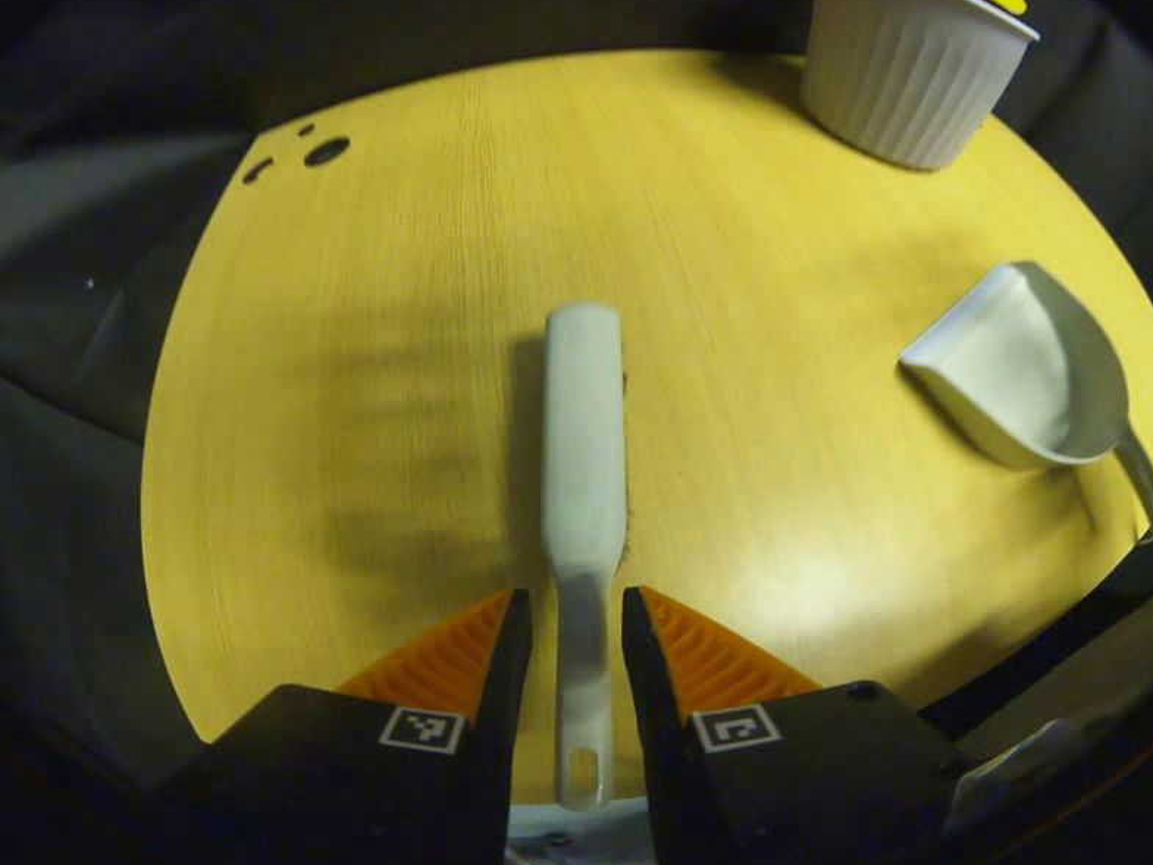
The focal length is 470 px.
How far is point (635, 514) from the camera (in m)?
0.222
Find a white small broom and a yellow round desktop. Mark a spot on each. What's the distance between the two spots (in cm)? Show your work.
White small broom: at (583, 436), depth ≈ 17.6 cm
Yellow round desktop: at (770, 216), depth ≈ 29.0 cm
Gap across the image ≈ 21.0 cm
Depth gap = 29.0 - 17.6 = 11.4 cm
Total distance = √(gap across the image² + depth gap²) = √(21.0² + 11.4²) = 23.9 cm
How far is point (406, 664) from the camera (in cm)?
9.0
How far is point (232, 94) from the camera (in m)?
0.303
